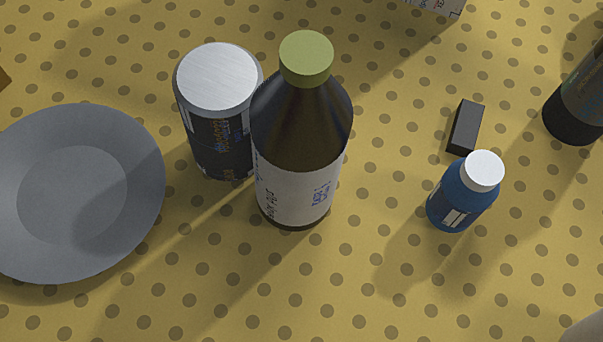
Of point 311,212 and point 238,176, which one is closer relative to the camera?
point 311,212

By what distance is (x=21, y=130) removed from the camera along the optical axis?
0.487 m

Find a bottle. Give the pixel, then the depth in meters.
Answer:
(464, 191), 0.418 meters

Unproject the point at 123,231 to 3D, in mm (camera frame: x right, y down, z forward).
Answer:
(-148, 50, 458)

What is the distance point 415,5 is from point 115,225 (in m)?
0.377

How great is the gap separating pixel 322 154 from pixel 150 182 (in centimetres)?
19.5

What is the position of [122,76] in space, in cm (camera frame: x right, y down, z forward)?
(-17.4, -9.2, 53.3)

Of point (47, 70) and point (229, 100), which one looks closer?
point (229, 100)

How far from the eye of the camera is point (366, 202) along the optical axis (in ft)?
1.607

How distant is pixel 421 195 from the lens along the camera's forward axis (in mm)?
495

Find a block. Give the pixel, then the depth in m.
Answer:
[465, 128], 0.505 m

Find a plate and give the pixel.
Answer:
(64,193)

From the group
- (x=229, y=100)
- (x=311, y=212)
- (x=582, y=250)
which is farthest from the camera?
(x=582, y=250)

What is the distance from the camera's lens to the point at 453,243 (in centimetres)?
47.8

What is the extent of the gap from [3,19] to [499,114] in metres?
0.505

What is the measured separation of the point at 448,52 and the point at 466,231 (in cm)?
19.2

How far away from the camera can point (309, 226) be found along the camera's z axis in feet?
1.547

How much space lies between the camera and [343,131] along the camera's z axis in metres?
0.345

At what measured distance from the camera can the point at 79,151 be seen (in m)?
0.494

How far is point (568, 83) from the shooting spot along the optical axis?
48.7 centimetres
